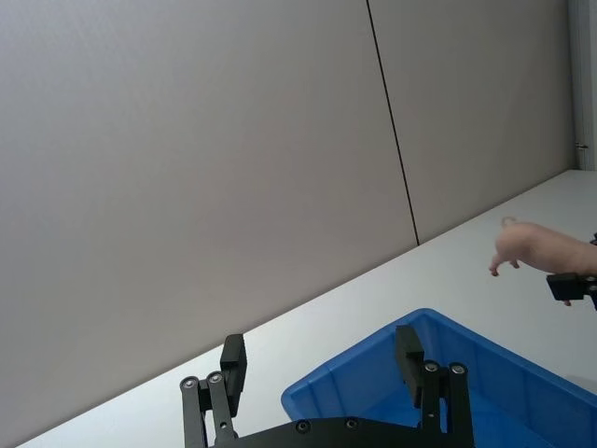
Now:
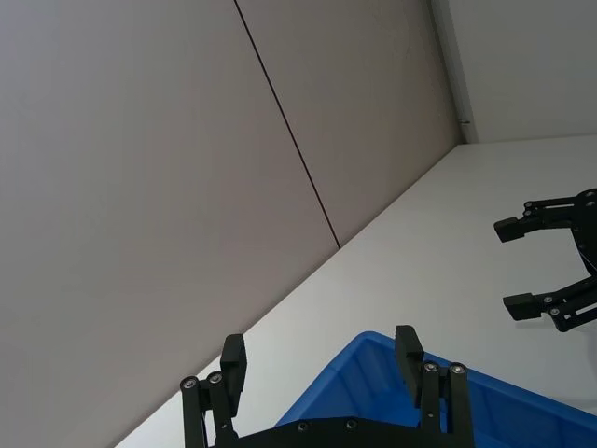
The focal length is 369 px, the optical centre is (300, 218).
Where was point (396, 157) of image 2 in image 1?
[496, 169]
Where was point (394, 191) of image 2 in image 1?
[486, 203]
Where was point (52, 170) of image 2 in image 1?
[194, 125]
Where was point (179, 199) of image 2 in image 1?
[284, 167]
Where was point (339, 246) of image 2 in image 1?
[418, 243]
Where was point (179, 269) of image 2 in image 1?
[272, 227]
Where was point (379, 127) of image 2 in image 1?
[482, 136]
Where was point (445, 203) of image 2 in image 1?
[538, 222]
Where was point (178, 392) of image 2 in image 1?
[250, 331]
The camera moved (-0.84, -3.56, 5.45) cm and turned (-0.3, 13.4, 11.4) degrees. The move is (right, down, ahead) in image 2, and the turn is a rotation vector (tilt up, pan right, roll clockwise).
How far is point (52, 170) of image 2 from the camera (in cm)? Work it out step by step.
Match in image 1: (194, 125)
Lens distortion: small
Without the rotation = (194, 125) rotated by (0.3, -13.4, -11.4) degrees = (73, 147)
Shift in y = 147 - 170 = -23 px
Pixels from centre = 147 - 218 = -71 px
Depth = (focal length * move down - pixels from centre * move ahead) / shift = (369 * (-3.56) - (-71) * 5.45) / (-23) = (-1313.64 - (-386.95)) / (-23) = -926.69 / (-23) = 40.3 cm
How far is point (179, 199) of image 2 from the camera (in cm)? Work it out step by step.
Match in image 1: (284, 167)
Lens distortion: small
Without the rotation = (284, 167) rotated by (0.3, -13.4, -11.4) degrees = (185, 176)
Shift in y = 176 - 199 = -23 px
Pixels from centre = 176 - 218 = -42 px
Depth = (focal length * move down - pixels from centre * move ahead) / shift = (369 * (-3.56) - (-42) * 5.45) / (-23) = (-1313.64 - (-228.9)) / (-23) = -1084.74 / (-23) = 47.2 cm
